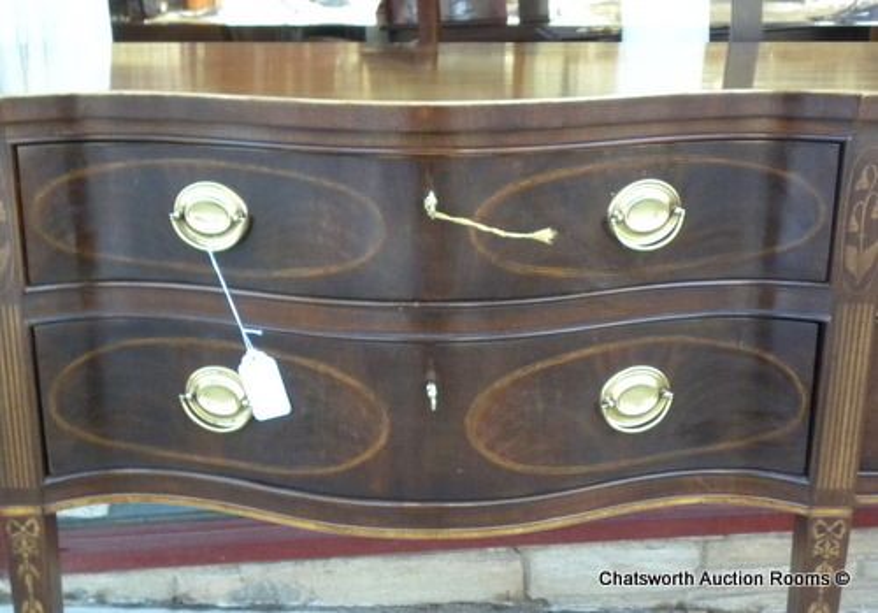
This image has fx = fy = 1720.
Size comparison between the lower drawer @ (467, 424) and the white paper price tag, please. Which is bigger? Answer: lower drawer
Size comparison between the tag string and the upper drawer @ (397, 232), please. Which is bigger? Answer: upper drawer
Depth to the white paper price tag, please. (Unit: meters) Just the number. Answer: 1.36
How long is the yellow tassel cord, as best you can tell, in meters? Just the number. Answer: 0.10
